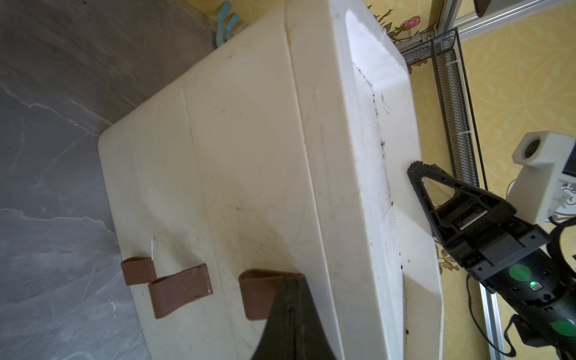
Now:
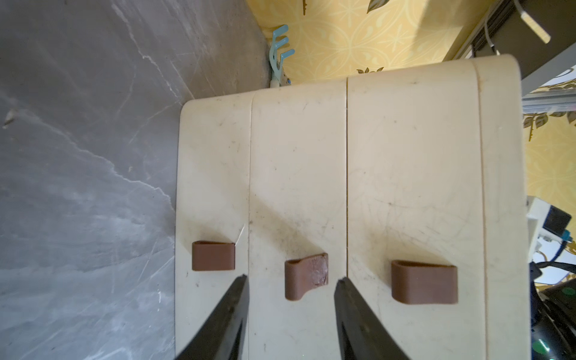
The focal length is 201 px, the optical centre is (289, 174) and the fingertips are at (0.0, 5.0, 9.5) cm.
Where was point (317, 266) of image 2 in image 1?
[193, 279]
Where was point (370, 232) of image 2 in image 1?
[228, 241]
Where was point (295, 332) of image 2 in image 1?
[201, 338]
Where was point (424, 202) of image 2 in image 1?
[263, 202]
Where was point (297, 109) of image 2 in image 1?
[155, 119]
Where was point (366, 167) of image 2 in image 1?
[211, 170]
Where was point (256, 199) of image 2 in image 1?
[152, 216]
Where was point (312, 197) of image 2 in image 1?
[183, 208]
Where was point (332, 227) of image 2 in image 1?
[202, 237]
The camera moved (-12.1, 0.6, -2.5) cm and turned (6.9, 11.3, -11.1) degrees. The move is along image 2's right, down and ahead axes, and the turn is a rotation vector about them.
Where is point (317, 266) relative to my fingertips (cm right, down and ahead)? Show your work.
In image 1: (193, 279)
Lens distortion: small
Without the rotation = (193, 279) rotated by (-6.9, -11.3, 11.1) degrees = (102, 300)
Parallax in x = 102 - 317 = -215 px
Pixels from centre = 102 - 289 = -187 px
Depth = (focal length × move right - pixels from centre × move ahead) / parallax = (201 × (-12.1) - (-187) × (-2.5)) / (-215) = (-2432.1 - 467.5) / (-215) = -2899.6 / (-215) = 13.5 cm
Right of the camera ≈ 1.8 cm
Down from the camera ≈ 5.8 cm
Offset = (right, down, depth) - fingertips = (1.8, 5.8, 13.5) - (0.0, 5.0, 9.5) = (1.8, 0.8, 4.0) cm
If I closed now, would that point be between the fingertips? no
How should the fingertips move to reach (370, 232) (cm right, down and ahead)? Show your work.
In image 1: (228, 241)
Lens distortion: small
Without the rotation = (228, 241) rotated by (-6.9, -11.3, 11.1) degrees = (161, 258)
Parallax in x = 161 - 370 = -209 px
Pixels from centre = 161 - 289 = -128 px
Depth = (focal length × move right - pixels from centre × move ahead) / parallax = (201 × (-12.1) - (-128) × (-2.5)) / (-209) = (-2432.1 - 320) / (-209) = -2752.1 / (-209) = 13.2 cm
Right of the camera ≈ 5.3 cm
Down from the camera ≈ 3.6 cm
Offset = (right, down, depth) - fingertips = (5.3, 3.6, 13.2) - (0.0, 5.0, 9.5) = (5.3, -1.4, 3.7) cm
If I closed now, would that point be between the fingertips? no
